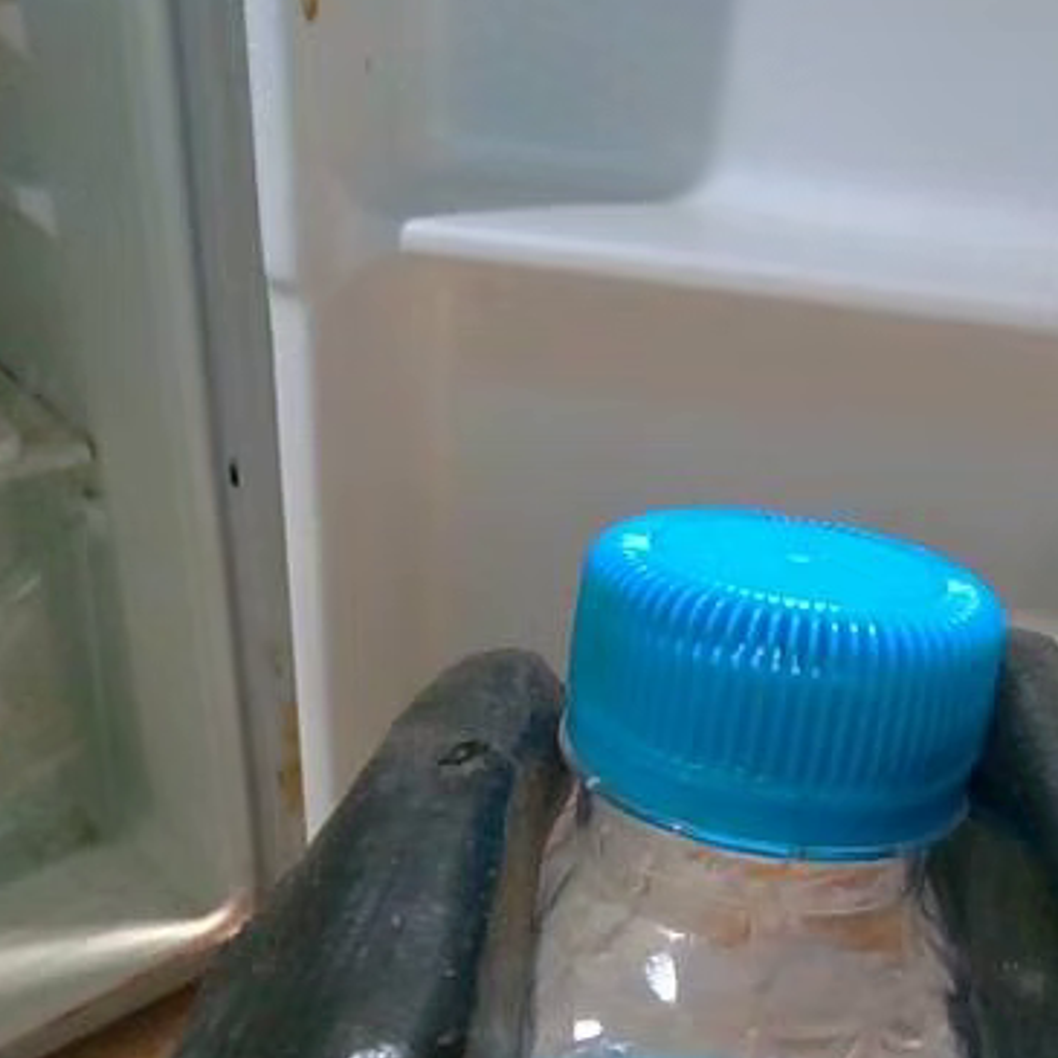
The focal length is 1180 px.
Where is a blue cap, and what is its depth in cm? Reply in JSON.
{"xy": [784, 676], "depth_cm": 7.2}
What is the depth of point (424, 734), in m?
0.08
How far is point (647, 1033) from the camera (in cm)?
8.5
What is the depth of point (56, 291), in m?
0.46
